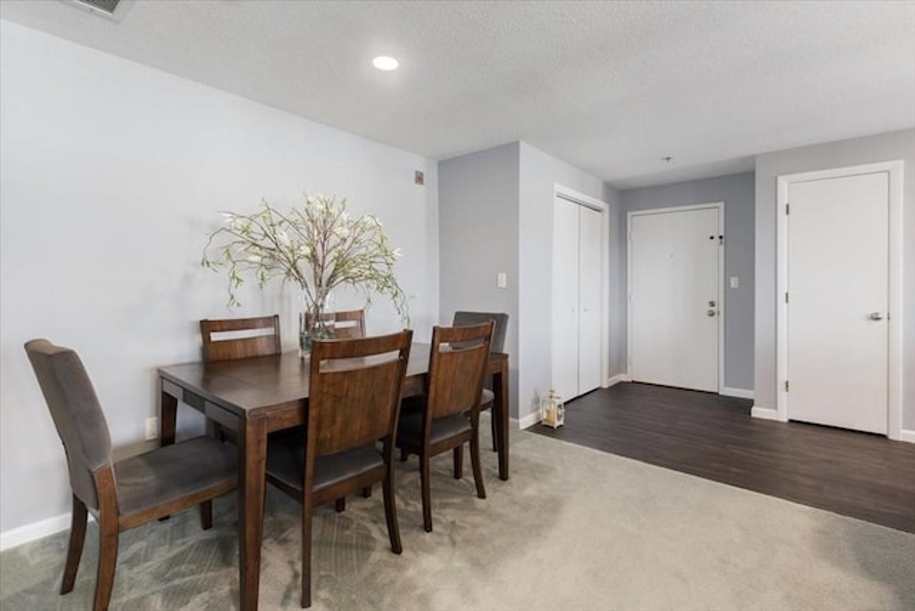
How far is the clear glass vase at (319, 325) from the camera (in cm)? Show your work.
Edge pixels: (330, 292), (302, 357)
True span ≈ 37.6 cm
Span in pixels = √((330 - 302)² + (357 - 292)²) = 71 px
Focal length ≈ 460 px
Distance = focal length × true span / span in pixels = 460 × 37.6 / 71 = 243.6 cm
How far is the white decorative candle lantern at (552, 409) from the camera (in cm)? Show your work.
Edge pixels: (552, 389), (552, 428)
True span ≈ 31.0 cm
Span in pixels = 428 - 389 = 39 px
Distance = focal length × true span / span in pixels = 460 × 31.0 / 39 = 365.6 cm
